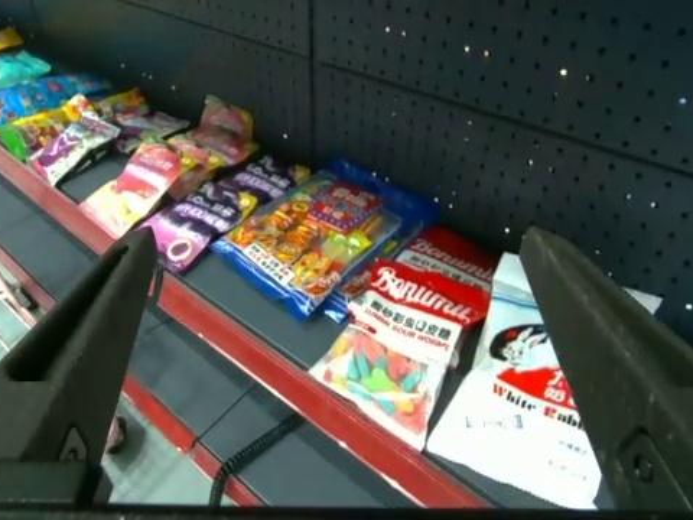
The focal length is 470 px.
Query: So how far away from us is the white bag @ (534, 390) in this picture?
Result: 44.7 centimeters
Query: I'd like to know the distance between the red gummy bag @ (410, 325) and the blue bag @ (324, 231).
Result: 17.2 centimeters
Query: depth from camera for pixel (62, 174)
Result: 70.6 centimeters
Query: How much farther into the scene does the blue bag @ (324, 231) lie than pixel (676, 360)?
Result: 50.1 centimeters
